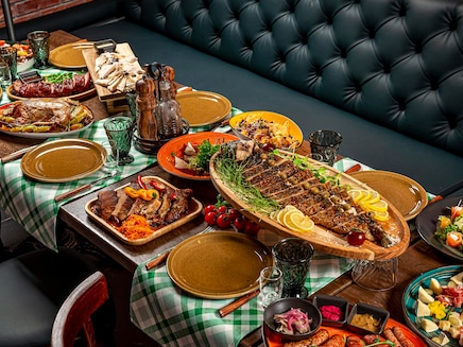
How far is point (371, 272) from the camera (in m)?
1.659
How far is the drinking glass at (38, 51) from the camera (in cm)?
289.8
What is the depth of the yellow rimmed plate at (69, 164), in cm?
222.7
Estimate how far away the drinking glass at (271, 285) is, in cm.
158.1
